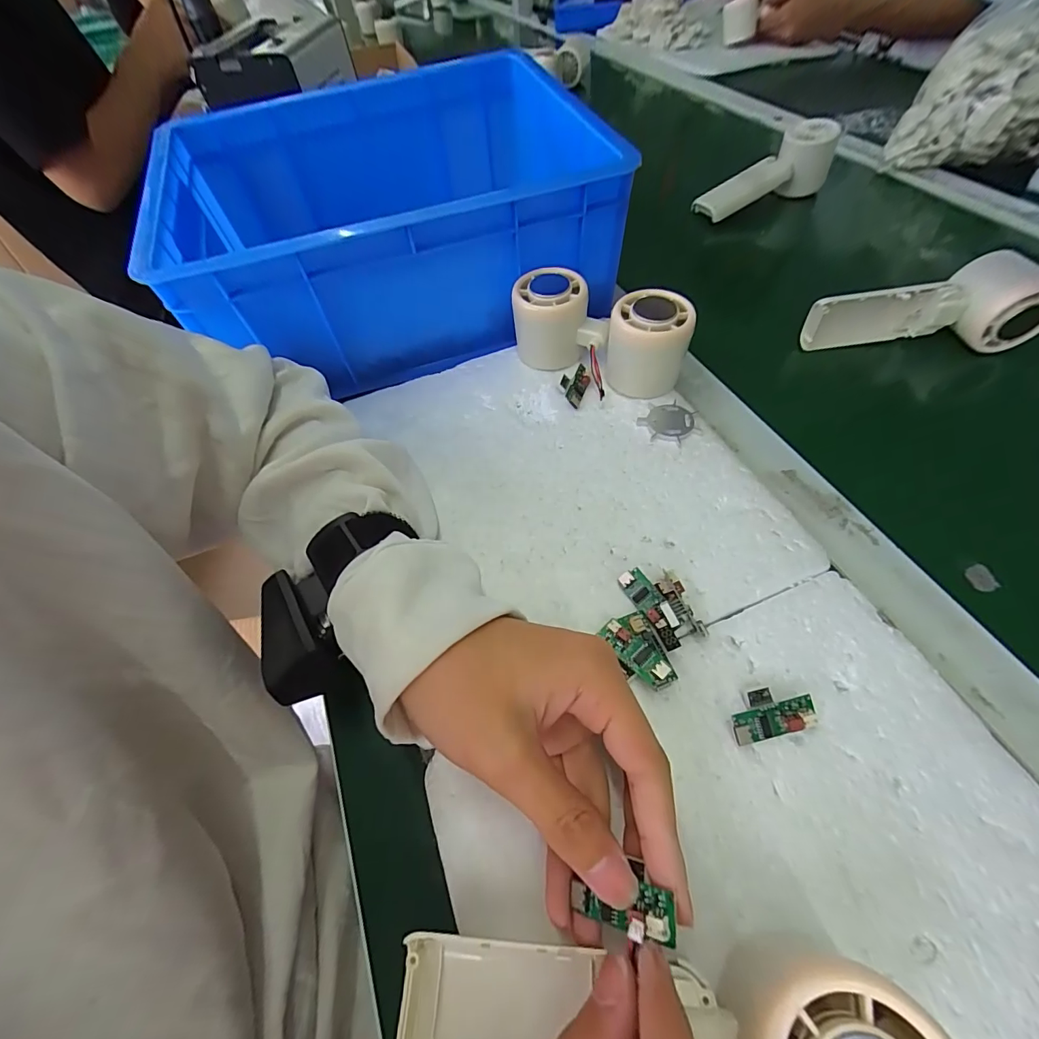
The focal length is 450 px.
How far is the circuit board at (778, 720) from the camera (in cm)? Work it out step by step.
Edge pixels: (731, 723), (813, 702)
Real span ≈ 3.9 cm
Apparent span = sqrt((813 - 731)^2 + (723 - 702)^2) = 85 px
Depth = focal length * real span / apparent span = 450 * 3.9 / 85 = 20.6 cm
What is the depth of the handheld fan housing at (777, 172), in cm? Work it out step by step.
Edge pixels: (712, 223), (839, 124)
Real span ≈ 18.3 cm
Apparent span = sqrt((839 - 712)^2 + (223 - 124)^2) = 161 px
Depth = focal length * real span / apparent span = 450 * 18.3 / 161 = 51.1 cm
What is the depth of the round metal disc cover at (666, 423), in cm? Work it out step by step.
Edge pixels: (636, 423), (695, 423)
Real span ≈ 4.2 cm
Apparent span = 695 - 636 = 59 px
Depth = focal length * real span / apparent span = 450 * 4.2 / 59 = 32.0 cm
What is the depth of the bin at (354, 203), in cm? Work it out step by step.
Edge pixels: (132, 275), (639, 166)
Real span ≈ 45.2 cm
Apparent span = sqrt((639 - 132)^2 + (275 - 166)^2) = 519 px
Depth = focal length * real span / apparent span = 450 * 45.2 / 519 = 39.2 cm
